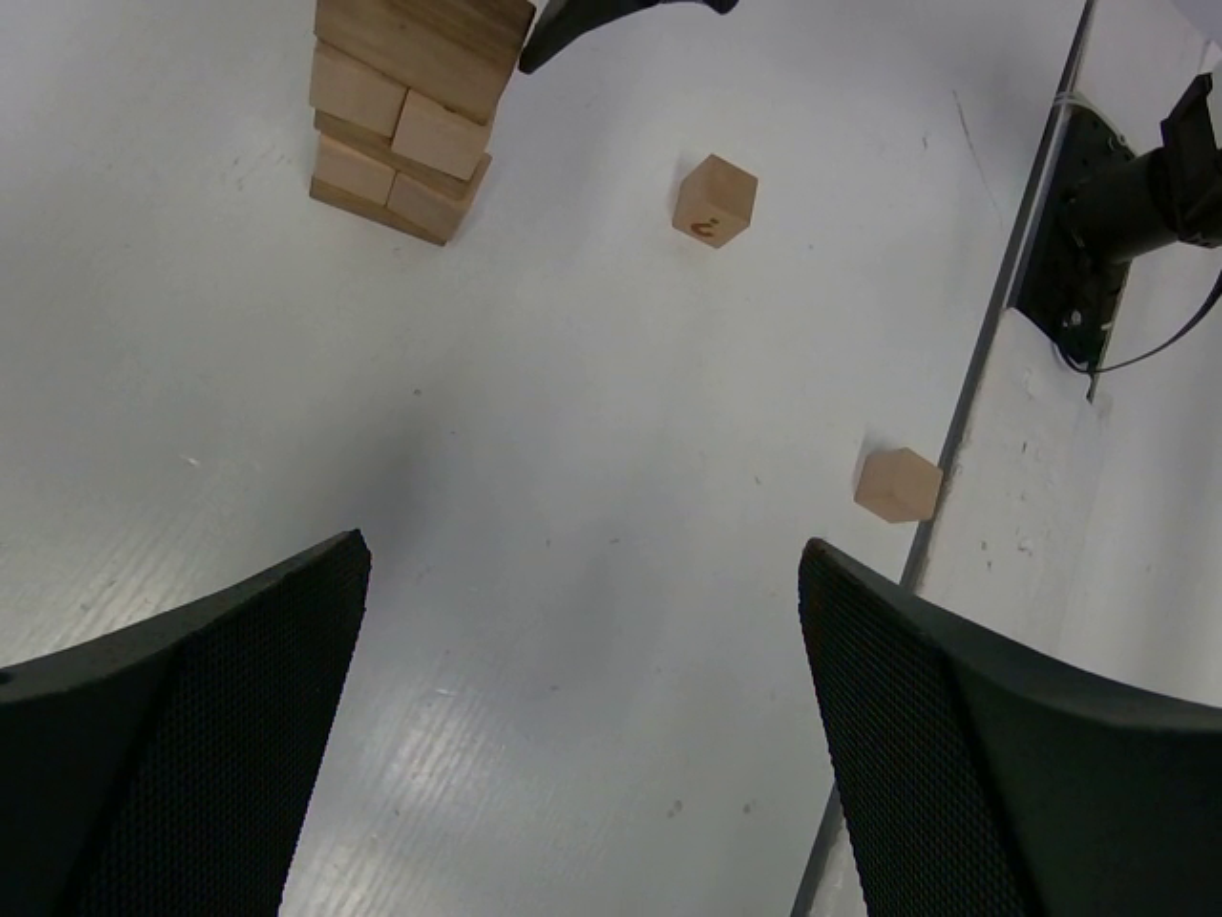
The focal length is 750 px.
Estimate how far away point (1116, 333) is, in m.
0.565
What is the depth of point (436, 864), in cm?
29.9
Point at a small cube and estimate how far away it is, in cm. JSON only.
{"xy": [434, 134], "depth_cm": 25.6}
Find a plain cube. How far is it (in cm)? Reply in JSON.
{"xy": [340, 167], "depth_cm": 29.0}
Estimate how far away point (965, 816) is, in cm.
7.9
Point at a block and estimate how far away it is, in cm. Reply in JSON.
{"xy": [715, 205], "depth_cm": 36.9}
